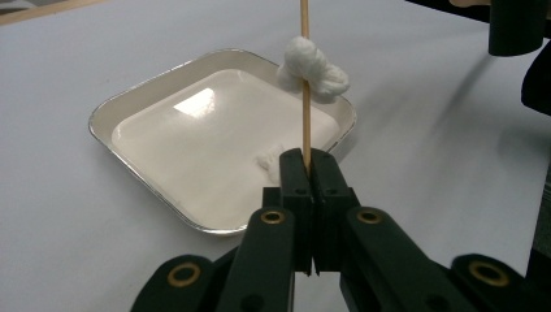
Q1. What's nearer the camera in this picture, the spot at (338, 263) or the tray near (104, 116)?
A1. The spot at (338, 263).

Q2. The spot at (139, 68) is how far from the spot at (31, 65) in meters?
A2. 0.098 m.

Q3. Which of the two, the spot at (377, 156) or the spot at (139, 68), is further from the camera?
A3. The spot at (139, 68).

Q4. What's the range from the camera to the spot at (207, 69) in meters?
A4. 0.257 m.

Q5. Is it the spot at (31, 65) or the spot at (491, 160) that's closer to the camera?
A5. The spot at (491, 160).

